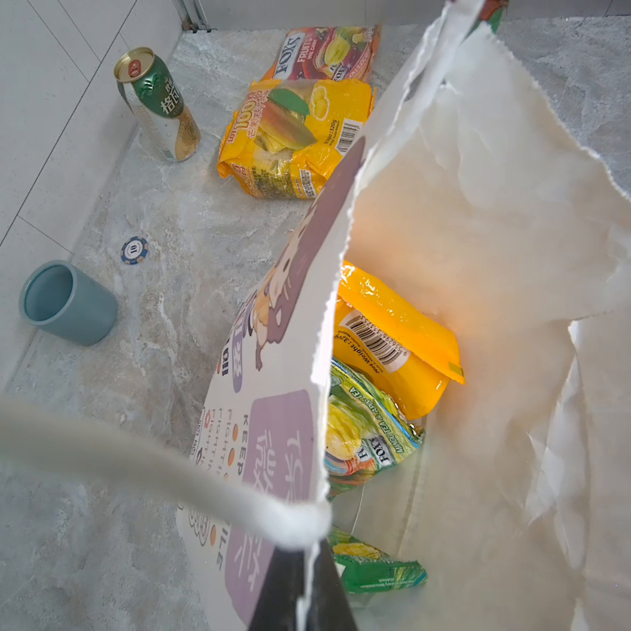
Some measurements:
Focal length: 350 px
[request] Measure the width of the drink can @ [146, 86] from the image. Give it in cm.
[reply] About 6.4 cm across.
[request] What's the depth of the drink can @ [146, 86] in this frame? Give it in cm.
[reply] I'd say 43.3 cm.
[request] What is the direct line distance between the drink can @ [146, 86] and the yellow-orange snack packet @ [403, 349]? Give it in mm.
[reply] Straight line: 432 mm.
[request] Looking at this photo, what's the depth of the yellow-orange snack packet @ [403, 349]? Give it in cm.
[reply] It's roughly 25.6 cm from the lens.
